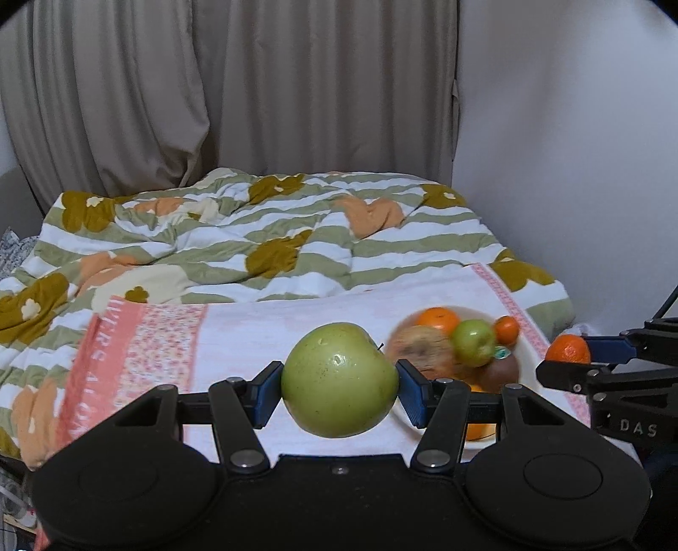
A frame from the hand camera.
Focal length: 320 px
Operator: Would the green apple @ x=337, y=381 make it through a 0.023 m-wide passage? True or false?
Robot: false
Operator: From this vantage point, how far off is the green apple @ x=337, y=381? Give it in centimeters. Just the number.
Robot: 12.2
